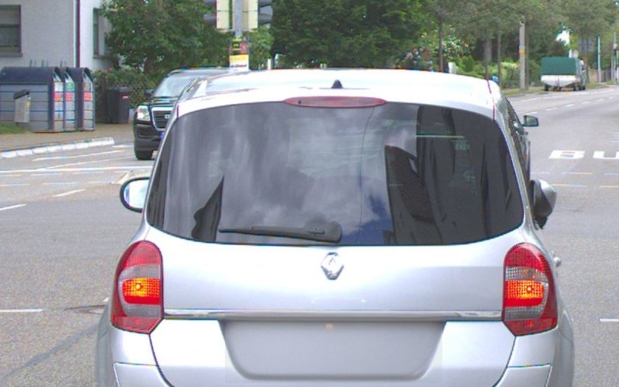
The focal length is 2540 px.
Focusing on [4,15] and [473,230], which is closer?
[473,230]

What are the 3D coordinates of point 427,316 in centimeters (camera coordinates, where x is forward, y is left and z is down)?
(820, -38, 39)

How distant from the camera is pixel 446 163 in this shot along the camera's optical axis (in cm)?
827

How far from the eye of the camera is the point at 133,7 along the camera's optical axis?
75970mm

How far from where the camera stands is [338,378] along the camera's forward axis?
8.37 metres

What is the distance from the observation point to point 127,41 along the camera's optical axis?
249 ft

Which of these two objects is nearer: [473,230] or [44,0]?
[473,230]

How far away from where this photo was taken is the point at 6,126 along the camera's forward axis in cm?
6039

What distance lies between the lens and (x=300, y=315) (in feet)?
26.9

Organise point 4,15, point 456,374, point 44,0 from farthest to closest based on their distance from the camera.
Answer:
point 44,0 > point 4,15 > point 456,374

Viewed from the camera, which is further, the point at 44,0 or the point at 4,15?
the point at 44,0

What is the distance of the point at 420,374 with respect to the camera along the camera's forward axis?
8.20 meters

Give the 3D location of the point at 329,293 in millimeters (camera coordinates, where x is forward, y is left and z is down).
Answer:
(8222, -67, 318)

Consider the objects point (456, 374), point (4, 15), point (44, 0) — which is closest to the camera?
point (456, 374)

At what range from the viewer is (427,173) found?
8.23m

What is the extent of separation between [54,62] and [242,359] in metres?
65.2

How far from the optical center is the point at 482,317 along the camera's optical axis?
827cm

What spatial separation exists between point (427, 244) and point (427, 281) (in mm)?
116

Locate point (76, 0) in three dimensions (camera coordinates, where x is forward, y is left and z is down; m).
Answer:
(72.64, 6.63, -5.46)

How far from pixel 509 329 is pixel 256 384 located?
33.2 inches

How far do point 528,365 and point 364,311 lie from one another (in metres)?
0.57

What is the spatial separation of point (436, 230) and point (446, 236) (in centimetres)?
9

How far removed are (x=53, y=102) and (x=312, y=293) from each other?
55537 millimetres
